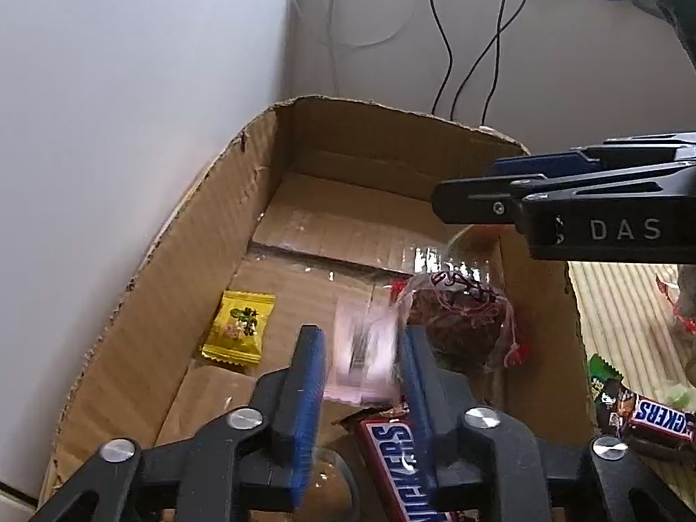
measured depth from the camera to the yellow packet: 19.0 centimeters
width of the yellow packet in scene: 2.4 centimeters
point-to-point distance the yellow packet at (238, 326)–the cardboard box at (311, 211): 10.0 centimeters
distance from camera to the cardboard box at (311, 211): 26.8 centimeters
